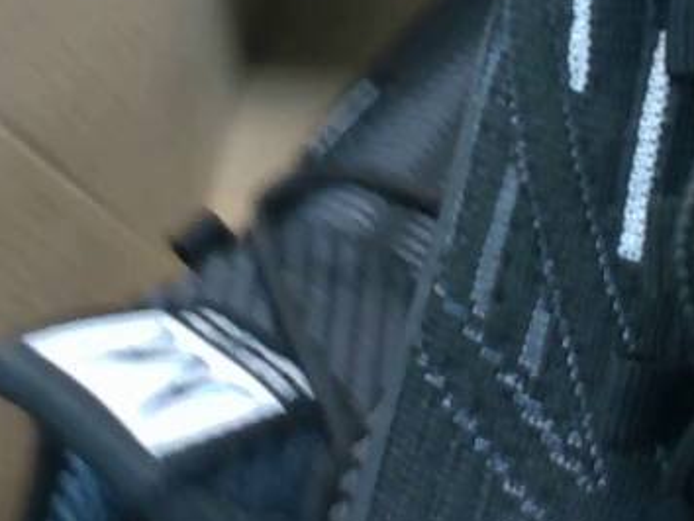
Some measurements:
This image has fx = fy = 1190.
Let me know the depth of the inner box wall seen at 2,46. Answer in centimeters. 22.9 centimeters
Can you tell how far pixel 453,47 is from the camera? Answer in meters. 0.250 meters
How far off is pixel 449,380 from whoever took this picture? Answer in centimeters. 13.4 centimeters
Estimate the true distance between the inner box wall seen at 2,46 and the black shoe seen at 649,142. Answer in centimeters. 14.3 centimeters
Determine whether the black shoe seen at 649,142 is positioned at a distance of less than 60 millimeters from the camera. No
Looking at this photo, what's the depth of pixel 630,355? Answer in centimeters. 12.5 centimeters
